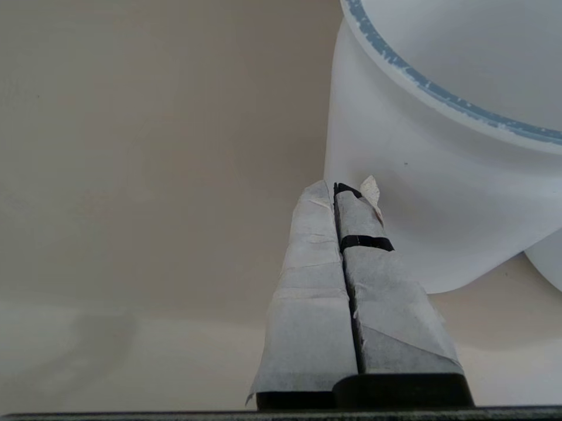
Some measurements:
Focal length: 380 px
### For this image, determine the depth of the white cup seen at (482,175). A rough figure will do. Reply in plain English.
9 cm or so.

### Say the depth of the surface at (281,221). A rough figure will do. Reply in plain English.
I'd say 21 cm.

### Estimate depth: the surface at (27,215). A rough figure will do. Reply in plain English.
I'd say 22 cm.

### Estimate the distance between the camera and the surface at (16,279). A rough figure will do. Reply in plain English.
It's about 20 cm away.

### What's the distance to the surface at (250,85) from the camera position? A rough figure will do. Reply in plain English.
26 cm, roughly.

